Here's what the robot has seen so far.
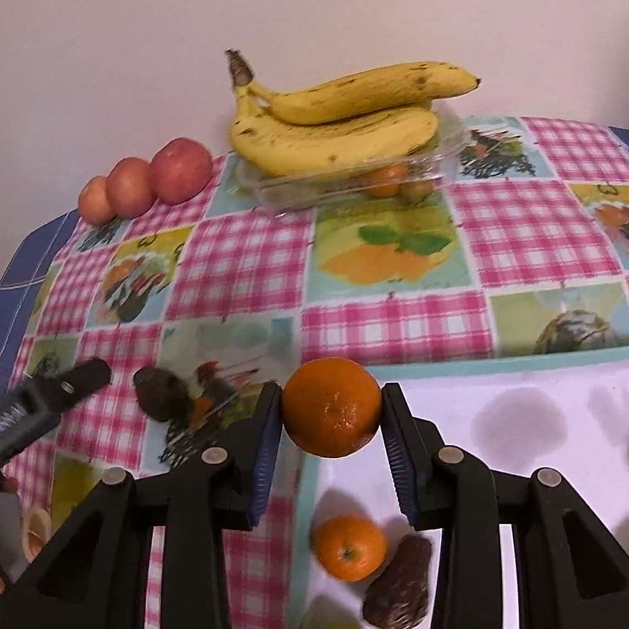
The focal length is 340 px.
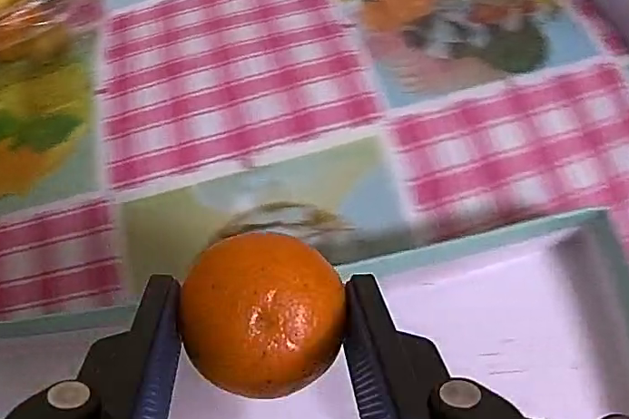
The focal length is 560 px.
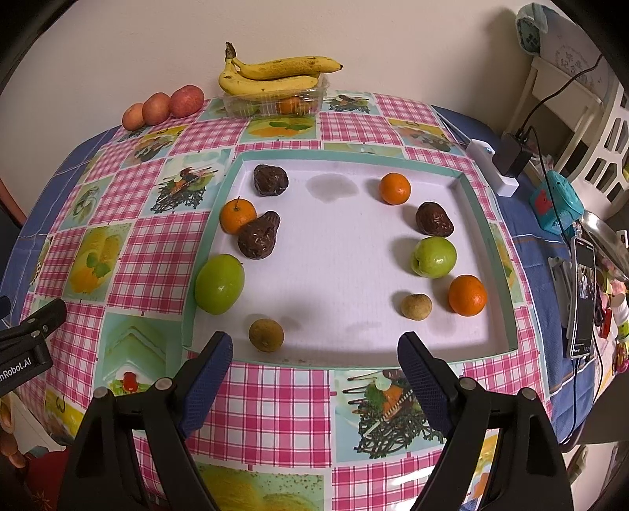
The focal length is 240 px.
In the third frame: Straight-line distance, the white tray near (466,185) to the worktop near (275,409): 32.3 centimetres.
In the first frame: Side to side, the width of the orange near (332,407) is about 3.3 centimetres.
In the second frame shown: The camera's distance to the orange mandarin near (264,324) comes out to 10.2 centimetres.
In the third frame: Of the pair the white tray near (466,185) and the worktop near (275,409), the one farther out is the white tray.
